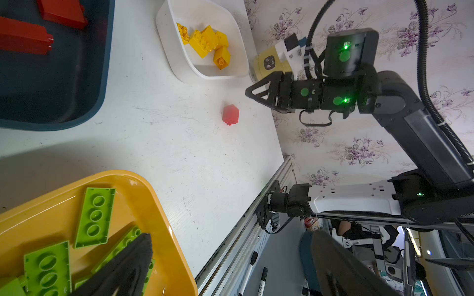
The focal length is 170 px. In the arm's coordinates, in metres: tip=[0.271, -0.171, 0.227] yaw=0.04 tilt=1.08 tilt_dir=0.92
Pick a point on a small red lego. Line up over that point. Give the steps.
Small red lego: pixel (61, 11)
Where the gripper would land: (112, 217)
Offset right in the picture ~ -0.097 m
Offset up in the picture ~ 0.231 m
Picture right, in the arm's axes = (cos(yaw), sin(yaw)) = (cos(0.04), sin(0.04)) = (0.999, 0.040)
Picture up, in the arm's axes = (-sin(yaw), cos(yaw)) = (-0.040, 0.999)
Move = offset right * picture right + offset up * picture up = -0.097 * (0.999, 0.040) + 0.231 * (-0.040, 0.999) = (-0.106, 0.227) m
Target = tip + move = (0.271, -0.171) + (-0.106, 0.227) = (0.165, 0.056) m
Length of the move = sqrt((-0.106)**2 + 0.227**2) = 0.251 m
Already lined up (within 0.02 m)? 0.251 >= 0.02, so no
